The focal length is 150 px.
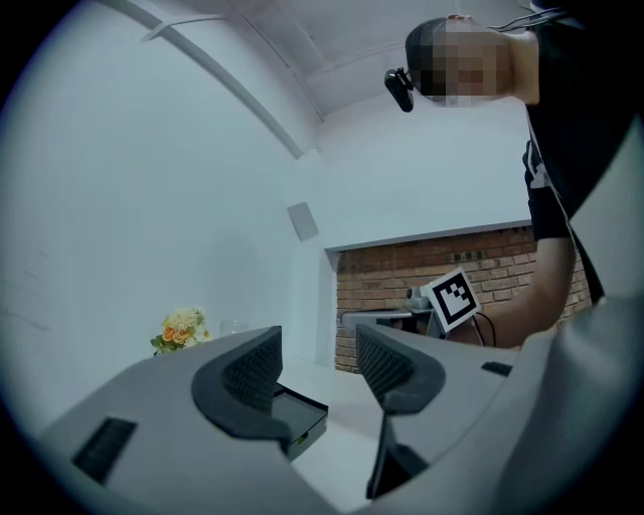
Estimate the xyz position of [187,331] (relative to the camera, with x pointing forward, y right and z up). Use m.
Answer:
(0.242, -0.286, -0.164)

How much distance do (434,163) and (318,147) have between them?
3.281 ft

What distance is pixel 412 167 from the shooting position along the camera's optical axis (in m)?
0.780

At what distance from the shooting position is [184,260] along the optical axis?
402 millimetres

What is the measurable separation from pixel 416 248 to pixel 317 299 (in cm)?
62.7

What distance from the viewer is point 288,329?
0.778 m

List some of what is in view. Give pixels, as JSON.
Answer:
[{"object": "tray", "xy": [299, 417]}, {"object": "cup", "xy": [233, 327]}]

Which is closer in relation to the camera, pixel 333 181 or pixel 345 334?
pixel 345 334

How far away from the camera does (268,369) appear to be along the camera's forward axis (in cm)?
7.4

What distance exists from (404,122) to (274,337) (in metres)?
1.545

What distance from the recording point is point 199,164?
45.0cm

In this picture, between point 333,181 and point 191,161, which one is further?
point 333,181

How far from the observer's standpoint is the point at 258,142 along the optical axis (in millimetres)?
725

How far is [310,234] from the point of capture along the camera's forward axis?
3.033ft

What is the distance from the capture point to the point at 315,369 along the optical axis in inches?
22.58

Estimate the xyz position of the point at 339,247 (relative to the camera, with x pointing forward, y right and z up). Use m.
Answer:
(0.897, 0.108, 0.041)

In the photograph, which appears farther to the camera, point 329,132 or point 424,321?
point 329,132

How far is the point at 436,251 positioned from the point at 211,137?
1255mm
